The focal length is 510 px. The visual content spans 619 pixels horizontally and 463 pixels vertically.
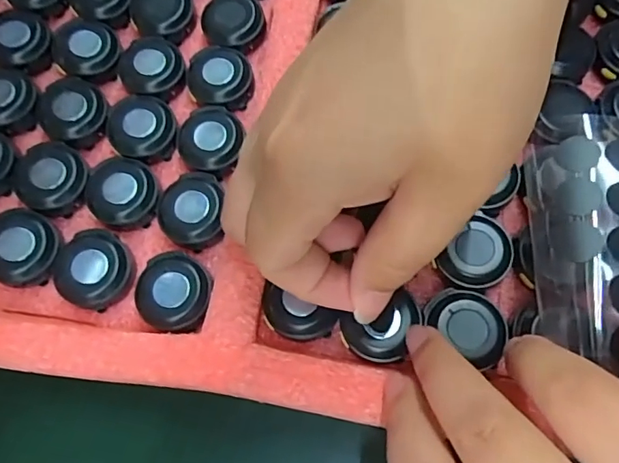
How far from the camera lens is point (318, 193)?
13.6 centimetres

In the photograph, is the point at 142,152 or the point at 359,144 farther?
the point at 142,152

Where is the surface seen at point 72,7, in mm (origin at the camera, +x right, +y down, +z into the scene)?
(-112, -106, 243)

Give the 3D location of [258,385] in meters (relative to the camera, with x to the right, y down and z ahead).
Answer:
(-0.018, 0.054, 0.180)

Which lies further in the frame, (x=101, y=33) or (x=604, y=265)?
(x=101, y=33)

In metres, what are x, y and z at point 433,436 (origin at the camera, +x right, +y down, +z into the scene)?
(0.034, 0.056, 0.140)

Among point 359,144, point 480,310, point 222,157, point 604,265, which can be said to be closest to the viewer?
point 359,144

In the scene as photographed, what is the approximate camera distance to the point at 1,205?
0.215m

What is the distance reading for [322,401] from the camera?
0.177 m

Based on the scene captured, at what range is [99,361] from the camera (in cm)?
18.3

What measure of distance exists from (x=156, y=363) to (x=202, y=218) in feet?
0.192

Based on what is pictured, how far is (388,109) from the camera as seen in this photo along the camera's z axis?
12.4 centimetres

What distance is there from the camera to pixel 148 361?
18.4 centimetres

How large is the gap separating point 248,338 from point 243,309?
0.035ft

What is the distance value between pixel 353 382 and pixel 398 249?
55mm

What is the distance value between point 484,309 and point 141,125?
0.158 metres

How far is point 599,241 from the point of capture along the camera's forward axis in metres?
0.162

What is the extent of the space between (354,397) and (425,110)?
102 mm

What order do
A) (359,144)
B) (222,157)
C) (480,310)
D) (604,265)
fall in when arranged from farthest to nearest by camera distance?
(222,157) → (480,310) → (604,265) → (359,144)

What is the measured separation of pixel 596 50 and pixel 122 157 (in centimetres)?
21.0

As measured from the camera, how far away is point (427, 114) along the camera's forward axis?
12.3 centimetres

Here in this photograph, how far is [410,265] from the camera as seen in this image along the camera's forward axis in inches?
6.15
